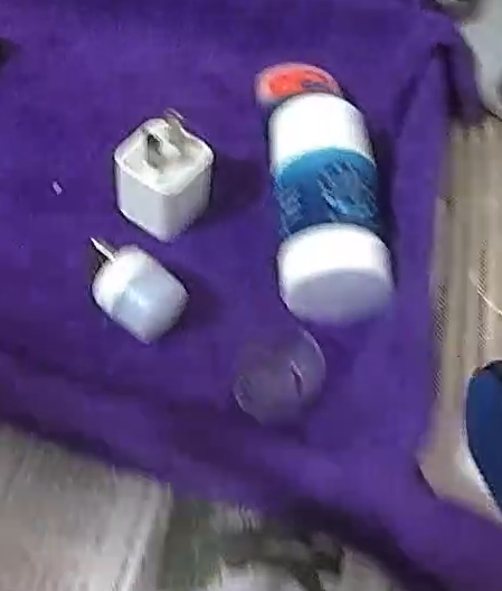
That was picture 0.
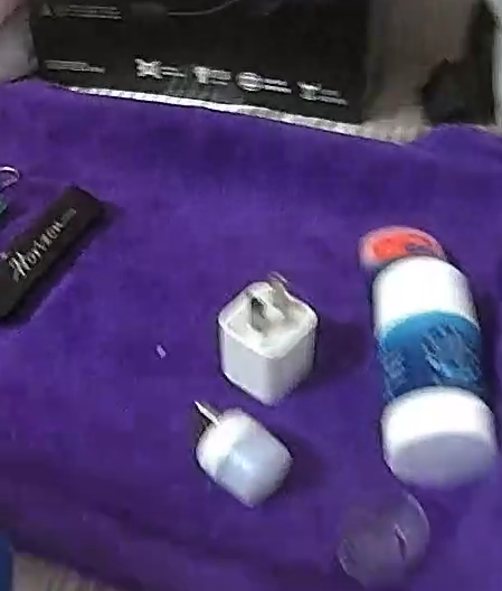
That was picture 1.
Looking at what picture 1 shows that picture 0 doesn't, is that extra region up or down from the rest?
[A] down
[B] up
B

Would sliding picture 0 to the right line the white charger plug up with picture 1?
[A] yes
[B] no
A

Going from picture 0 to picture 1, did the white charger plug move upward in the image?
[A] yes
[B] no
B

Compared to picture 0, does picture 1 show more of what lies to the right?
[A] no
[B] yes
A

